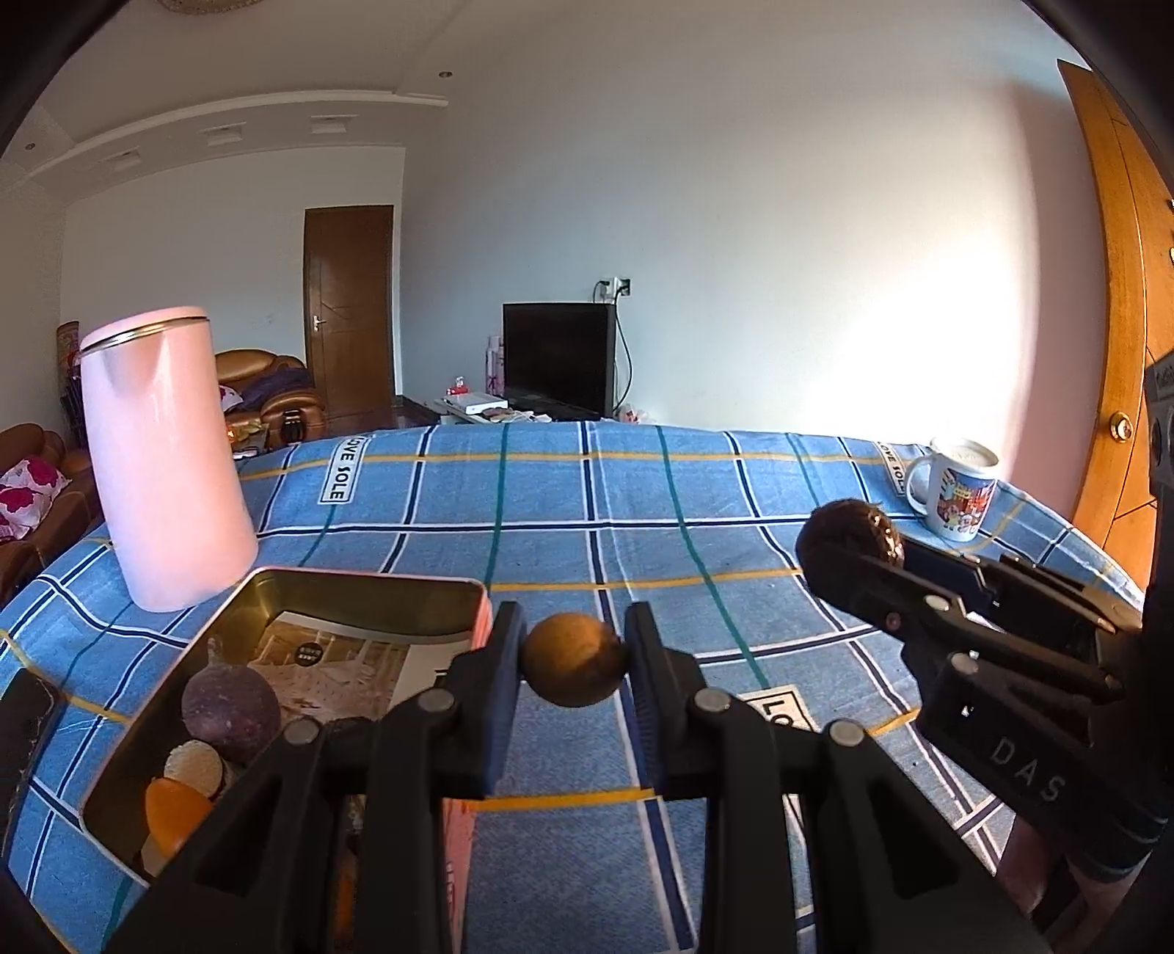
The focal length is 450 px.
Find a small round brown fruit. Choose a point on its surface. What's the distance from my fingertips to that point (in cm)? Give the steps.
Where the fingertips would meet: at (573, 618), depth ≈ 13.1 cm
Small round brown fruit: at (574, 659), depth ≈ 10.1 cm
Forward = object depth − fingertip depth = 10.1 − 13.1 = -3.0 cm
Right of the fingertips ≈ 0.0 cm
Down from the fingertips ≈ 0.2 cm
Straight-line distance = √(forward² + right² + down²) = √((-3.0)² + 0.0² + 0.2²) = 3.0 cm
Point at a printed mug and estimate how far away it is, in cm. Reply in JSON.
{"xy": [954, 489], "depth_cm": 35.0}
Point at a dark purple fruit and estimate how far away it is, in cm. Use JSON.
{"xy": [230, 709], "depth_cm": 13.2}
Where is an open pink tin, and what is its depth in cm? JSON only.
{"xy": [367, 588], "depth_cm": 22.9}
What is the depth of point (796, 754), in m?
0.07
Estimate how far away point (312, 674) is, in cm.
20.7
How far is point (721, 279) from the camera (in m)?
1.31
